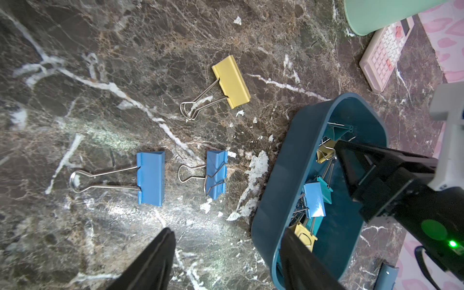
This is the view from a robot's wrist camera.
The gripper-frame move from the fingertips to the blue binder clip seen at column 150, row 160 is three inches left, zero inches up and three inches forward.
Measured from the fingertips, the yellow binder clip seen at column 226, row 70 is six inches away.
